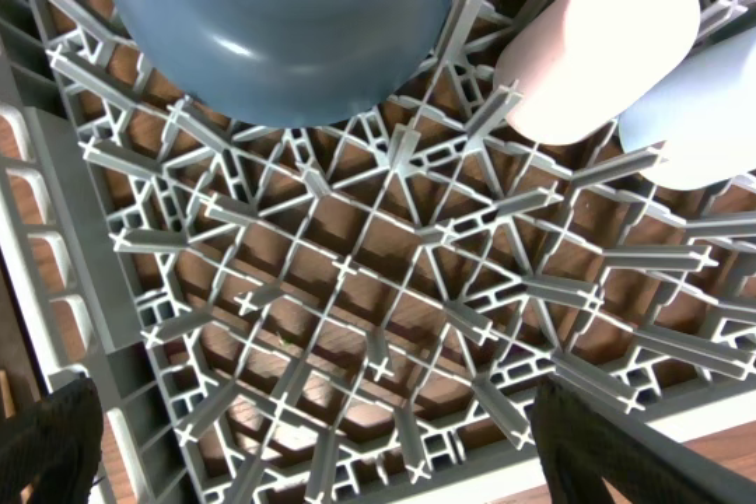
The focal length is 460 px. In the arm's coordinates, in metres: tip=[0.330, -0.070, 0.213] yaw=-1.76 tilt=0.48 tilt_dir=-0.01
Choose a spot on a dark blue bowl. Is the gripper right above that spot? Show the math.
Dark blue bowl: pixel (291, 63)
Going straight down, the gripper lands at: (351, 313)
Offset right in the image ~ -0.027 m
Offset up in the image ~ 0.132 m
Image right, in the arm's axes = (cos(yaw), sin(yaw)) = (cos(-1.76), sin(-1.76)) = (-0.188, -0.982)
Image up, in the arm's axes = (-sin(yaw), cos(yaw)) = (0.982, -0.188)
Move = offset right * image right + offset up * image up = -0.027 * (-0.188, -0.982) + 0.132 * (0.982, -0.188) = (0.135, 0.002) m
Target = tip + move = (0.330, -0.070) + (0.135, 0.002) = (0.465, -0.068) m
Distance to move = sqrt(0.135**2 + 0.002**2) = 0.135 m
Lined up (within 0.02 m)? 0.135 >= 0.02, so no
